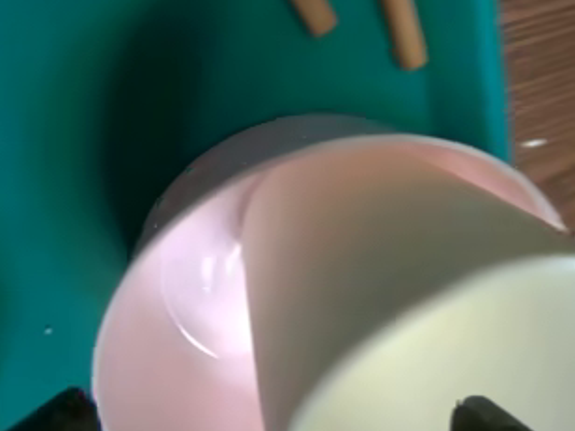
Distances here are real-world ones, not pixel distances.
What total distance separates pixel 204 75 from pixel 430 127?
0.216 ft

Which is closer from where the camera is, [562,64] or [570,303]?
[570,303]

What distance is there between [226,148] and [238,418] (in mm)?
80

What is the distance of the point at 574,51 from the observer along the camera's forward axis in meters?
0.176

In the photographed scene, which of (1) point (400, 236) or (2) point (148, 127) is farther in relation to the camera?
(2) point (148, 127)

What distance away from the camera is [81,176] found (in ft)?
0.523

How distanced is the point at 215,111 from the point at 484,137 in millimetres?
73

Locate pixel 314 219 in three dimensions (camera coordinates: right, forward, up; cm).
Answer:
(0.5, 12.1, -0.1)

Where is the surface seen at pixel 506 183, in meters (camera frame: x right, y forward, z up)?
(0.051, 0.141, 0.007)

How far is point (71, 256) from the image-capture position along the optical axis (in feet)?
0.558

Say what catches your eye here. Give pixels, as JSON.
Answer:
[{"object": "cup", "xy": [463, 362]}]

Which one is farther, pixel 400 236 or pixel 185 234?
pixel 185 234

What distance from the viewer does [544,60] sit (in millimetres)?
175

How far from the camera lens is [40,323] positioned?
17.9 cm

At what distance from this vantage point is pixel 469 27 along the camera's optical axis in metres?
0.150

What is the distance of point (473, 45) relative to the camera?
0.498 feet

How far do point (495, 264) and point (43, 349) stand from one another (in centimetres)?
14.7

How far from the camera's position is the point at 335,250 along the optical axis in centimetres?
10.6
